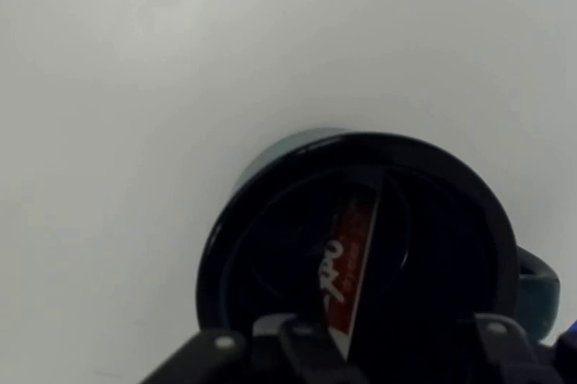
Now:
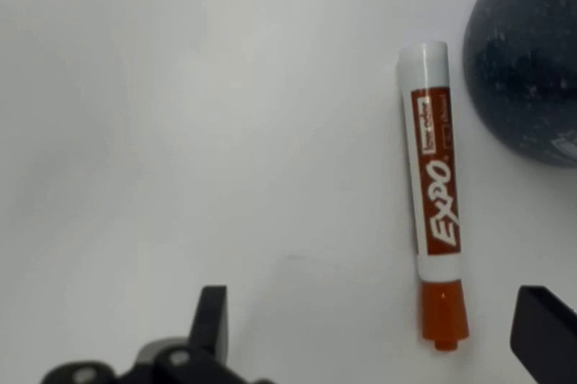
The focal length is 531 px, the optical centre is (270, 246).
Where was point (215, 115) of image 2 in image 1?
[18, 263]
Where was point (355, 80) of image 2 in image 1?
[137, 238]
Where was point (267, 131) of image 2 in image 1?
[64, 277]
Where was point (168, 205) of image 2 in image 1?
out of view
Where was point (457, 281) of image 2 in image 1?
out of view
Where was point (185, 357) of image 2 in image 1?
on the gripper
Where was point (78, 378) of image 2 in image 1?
on the gripper
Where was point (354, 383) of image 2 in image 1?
out of view
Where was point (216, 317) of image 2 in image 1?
on the gripper
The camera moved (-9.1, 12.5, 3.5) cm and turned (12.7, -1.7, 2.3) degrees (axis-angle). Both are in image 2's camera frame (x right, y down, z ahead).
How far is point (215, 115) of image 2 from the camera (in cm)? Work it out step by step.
In image 1: (18, 263)
Lens distortion: small
With the camera's turn undone = (18, 263) rotated by (-12.7, 1.7, -2.3) degrees = (32, 393)
Parallax in y = 393 - 115 = 278 px
Pixels from centre = 393 - 246 = 147 px
Depth = (focal length * move down - pixels from centre * move ahead) / parallax = (531 * 12.5 - 147 * 3.5) / 278 = (6637.5 - 514.5) / 278 = 6123 / 278 = 22.0 cm
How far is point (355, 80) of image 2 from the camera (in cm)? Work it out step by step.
In image 1: (137, 238)
Lens distortion: small
With the camera's turn undone = (137, 238) rotated by (-12.7, 1.7, -2.3) degrees = (153, 362)
Parallax in y = 362 - 80 = 282 px
Pixels from centre = 362 - 246 = 116 px
Depth = (focal length * move down - pixels from centre * move ahead) / parallax = (531 * 12.5 - 116 * 3.5) / 282 = (6637.5 - 406) / 282 = 6231.5 / 282 = 22.1 cm
